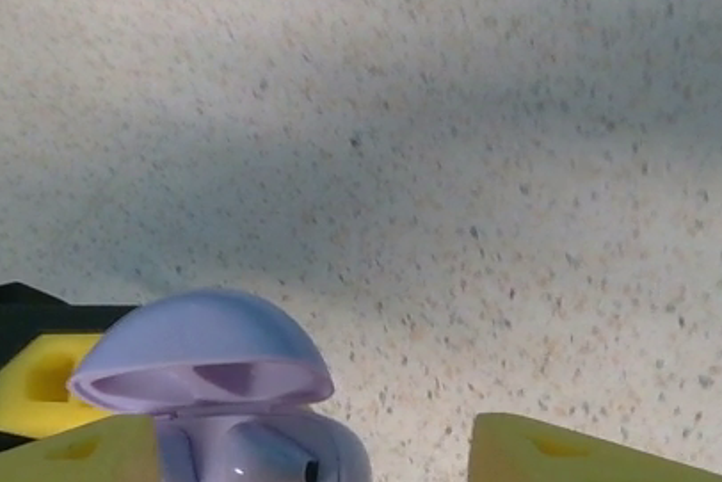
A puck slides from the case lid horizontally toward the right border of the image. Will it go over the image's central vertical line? yes
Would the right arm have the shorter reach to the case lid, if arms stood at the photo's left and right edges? no
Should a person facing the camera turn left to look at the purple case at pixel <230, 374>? no
